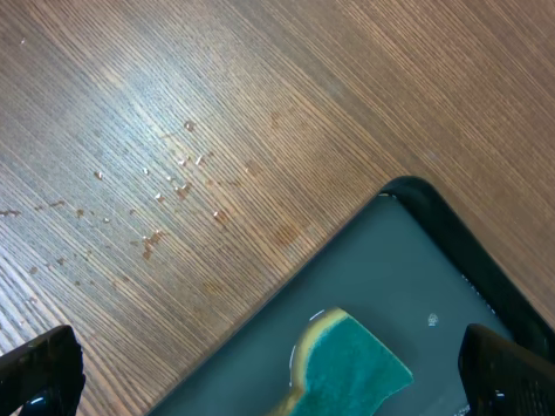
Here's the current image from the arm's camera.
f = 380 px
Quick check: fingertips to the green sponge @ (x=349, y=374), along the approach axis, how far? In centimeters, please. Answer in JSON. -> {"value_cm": 10.5}
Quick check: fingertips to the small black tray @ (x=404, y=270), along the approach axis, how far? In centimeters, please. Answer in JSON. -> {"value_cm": 16.9}
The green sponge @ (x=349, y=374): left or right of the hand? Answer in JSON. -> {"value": "right"}
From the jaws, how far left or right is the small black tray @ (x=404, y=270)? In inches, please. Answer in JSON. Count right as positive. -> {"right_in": 4.0}
